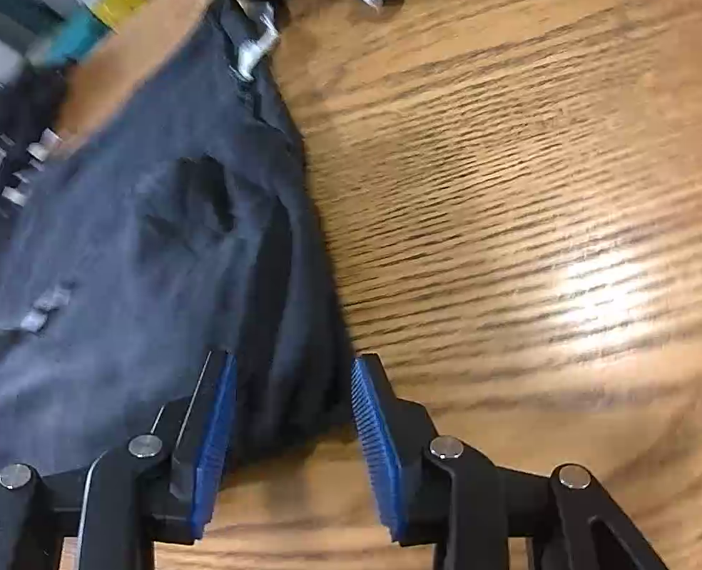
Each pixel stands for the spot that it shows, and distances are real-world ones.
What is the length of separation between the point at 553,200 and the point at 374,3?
0.160 m

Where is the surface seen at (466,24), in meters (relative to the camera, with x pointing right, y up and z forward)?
(0.063, 0.129, 0.190)

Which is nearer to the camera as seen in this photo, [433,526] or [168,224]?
[433,526]

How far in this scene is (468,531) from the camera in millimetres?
62

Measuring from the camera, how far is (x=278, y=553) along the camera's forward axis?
0.141 meters

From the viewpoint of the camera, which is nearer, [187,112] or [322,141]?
[322,141]

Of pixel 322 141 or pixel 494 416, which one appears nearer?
pixel 494 416

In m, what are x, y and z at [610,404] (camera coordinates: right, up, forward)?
(0.079, -0.037, 0.112)

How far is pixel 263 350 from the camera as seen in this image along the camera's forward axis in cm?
15.4

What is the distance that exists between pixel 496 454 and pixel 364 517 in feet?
0.159

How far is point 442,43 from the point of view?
0.193 meters

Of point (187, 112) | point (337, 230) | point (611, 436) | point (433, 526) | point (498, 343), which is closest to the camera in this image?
point (433, 526)

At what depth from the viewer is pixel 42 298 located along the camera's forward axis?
283 millimetres

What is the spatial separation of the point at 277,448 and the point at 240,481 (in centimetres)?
2.3

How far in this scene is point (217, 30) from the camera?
0.930 ft

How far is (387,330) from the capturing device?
0.157m

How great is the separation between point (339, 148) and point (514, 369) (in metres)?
0.127

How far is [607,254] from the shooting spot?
0.127 metres

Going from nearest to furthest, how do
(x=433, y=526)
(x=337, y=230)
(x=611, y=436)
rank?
1. (x=433, y=526)
2. (x=611, y=436)
3. (x=337, y=230)

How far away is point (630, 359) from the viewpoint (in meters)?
0.113

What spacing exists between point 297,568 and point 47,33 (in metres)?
3.254

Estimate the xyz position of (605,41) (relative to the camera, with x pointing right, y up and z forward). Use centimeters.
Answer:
(11.7, 10.2, 14.8)

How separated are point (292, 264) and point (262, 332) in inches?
1.15
